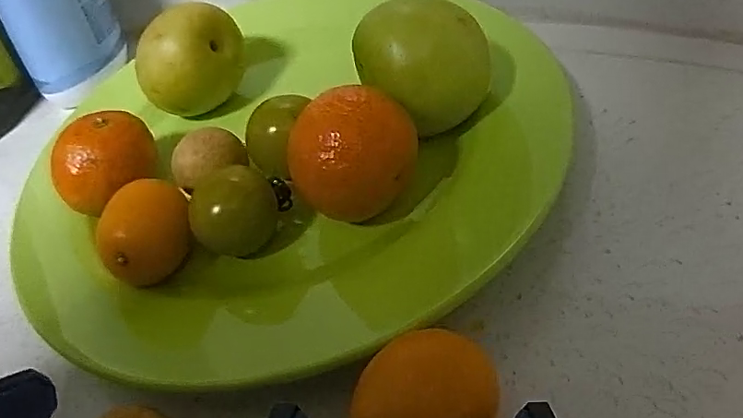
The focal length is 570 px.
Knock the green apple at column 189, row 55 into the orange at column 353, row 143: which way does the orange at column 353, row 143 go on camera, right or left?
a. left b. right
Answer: b. right
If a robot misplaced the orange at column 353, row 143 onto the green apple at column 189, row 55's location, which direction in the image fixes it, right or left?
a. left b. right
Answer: b. right
